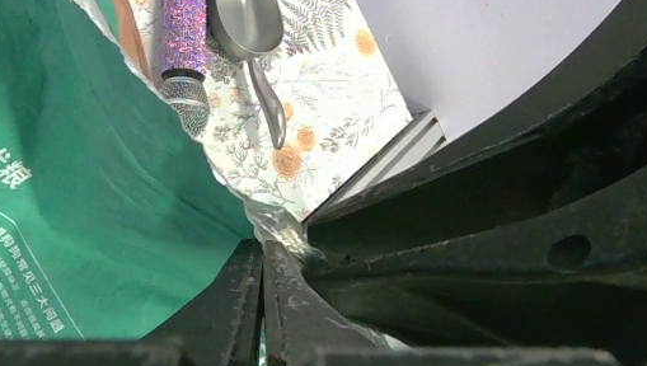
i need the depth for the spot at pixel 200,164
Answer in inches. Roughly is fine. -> 5
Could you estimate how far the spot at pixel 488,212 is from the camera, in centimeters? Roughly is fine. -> 16
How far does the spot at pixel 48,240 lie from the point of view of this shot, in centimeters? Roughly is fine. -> 17
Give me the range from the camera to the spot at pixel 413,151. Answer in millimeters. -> 757
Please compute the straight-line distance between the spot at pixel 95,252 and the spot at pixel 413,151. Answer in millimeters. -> 627
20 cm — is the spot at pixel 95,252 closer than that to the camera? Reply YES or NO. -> YES
